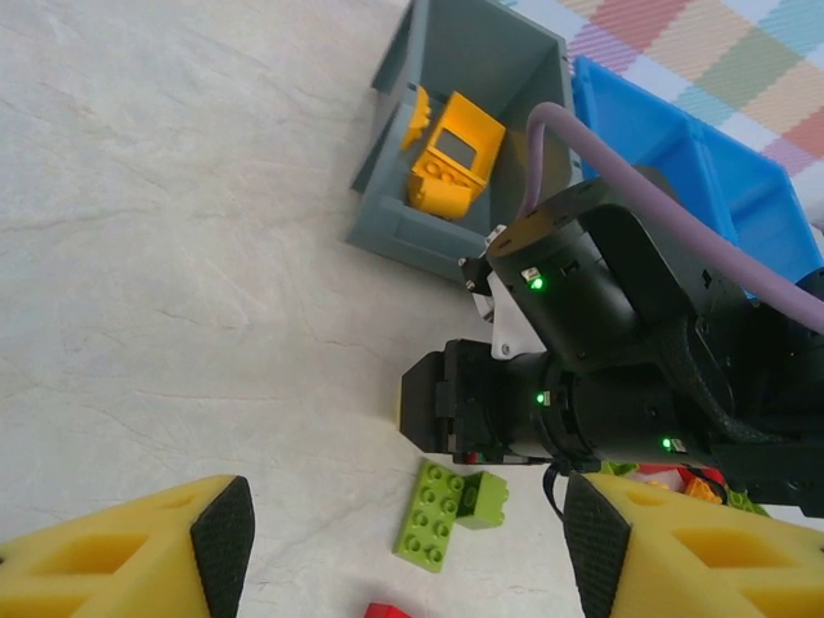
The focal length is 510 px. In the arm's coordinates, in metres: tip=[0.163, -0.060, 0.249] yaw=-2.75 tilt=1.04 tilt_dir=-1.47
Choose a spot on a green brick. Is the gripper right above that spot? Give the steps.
Green brick: at (421, 543)
Spot straight below the gripper: (219, 564)
Offset right in the image: about 0.118 m
Offset up in the image: about 0.014 m
Image right, in the arm's axes = (cos(yaw), sin(yaw)) = (cos(-2.75), sin(-2.75)) = (-0.924, -0.382)
Image up, in the arm's axes = (-sin(yaw), cos(yaw)) = (0.382, -0.924)
Move = offset right * image right + offset up * image up = 0.118 * (-0.924, -0.382) + 0.014 * (0.382, -0.924) = (-0.104, -0.058) m
Goal = tip + move = (0.163, -0.060) + (-0.104, -0.058) = (0.059, -0.118) m
Distance to move = sqrt((-0.104)^2 + (-0.058)^2) = 0.119 m
Lined up (within 0.02 m)? 0.119 >= 0.02, so no
